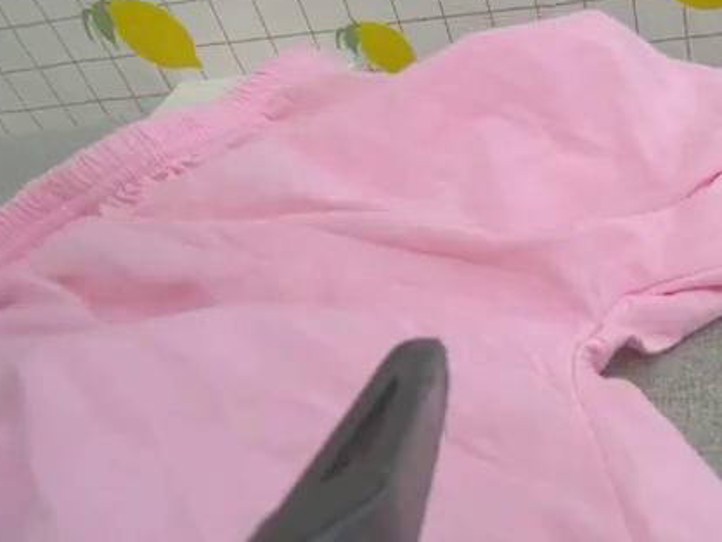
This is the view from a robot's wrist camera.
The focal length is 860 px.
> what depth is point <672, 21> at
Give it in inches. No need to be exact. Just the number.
32
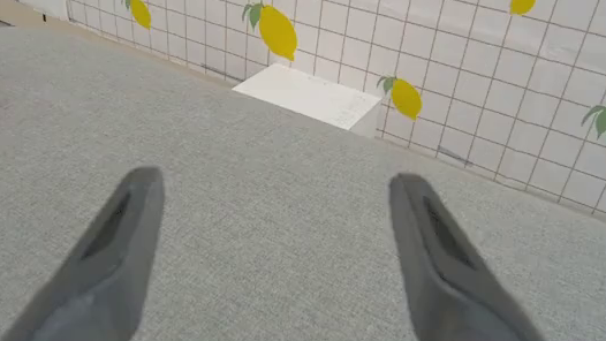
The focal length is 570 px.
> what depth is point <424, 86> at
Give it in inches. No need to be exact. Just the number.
37
